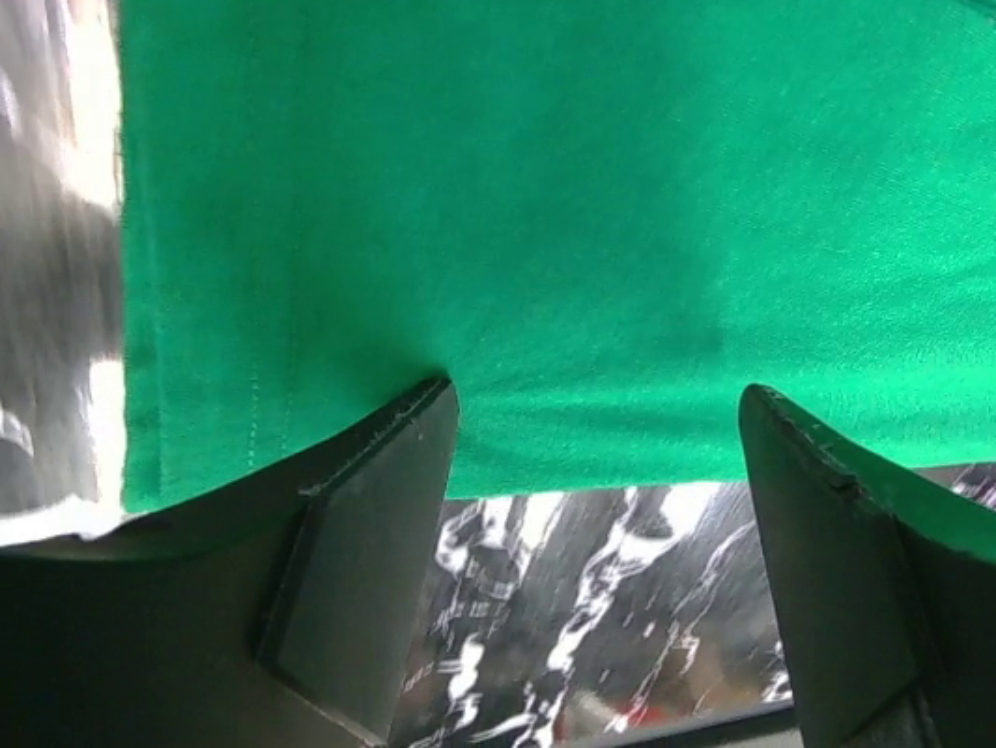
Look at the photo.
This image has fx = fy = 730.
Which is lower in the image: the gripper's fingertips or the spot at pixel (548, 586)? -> the spot at pixel (548, 586)
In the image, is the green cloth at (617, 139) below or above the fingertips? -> above
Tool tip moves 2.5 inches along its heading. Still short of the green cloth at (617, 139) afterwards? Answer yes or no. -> no
